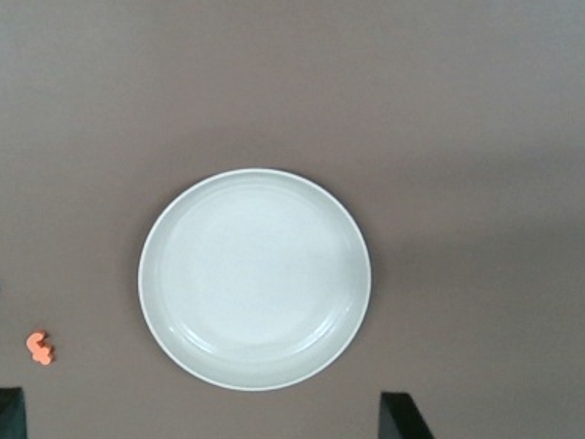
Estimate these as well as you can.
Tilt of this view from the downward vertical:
14 deg
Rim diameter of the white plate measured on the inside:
18.8 cm
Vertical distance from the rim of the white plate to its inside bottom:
2.1 cm
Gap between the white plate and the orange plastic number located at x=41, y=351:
9.6 cm
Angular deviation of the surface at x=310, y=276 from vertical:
88 deg
